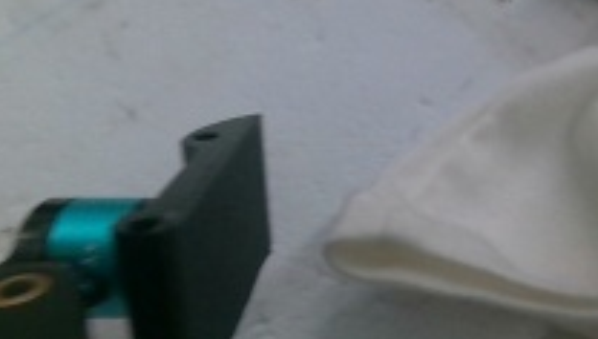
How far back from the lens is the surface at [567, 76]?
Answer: 4.7 in
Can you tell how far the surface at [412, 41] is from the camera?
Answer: 5.9 in
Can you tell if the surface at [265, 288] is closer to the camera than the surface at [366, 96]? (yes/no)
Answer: yes
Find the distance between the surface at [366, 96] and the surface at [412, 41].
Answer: 0.8 in
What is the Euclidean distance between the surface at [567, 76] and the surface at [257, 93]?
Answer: 2.7 in
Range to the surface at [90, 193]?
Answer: 5.3 in
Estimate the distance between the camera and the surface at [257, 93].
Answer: 5.7 in
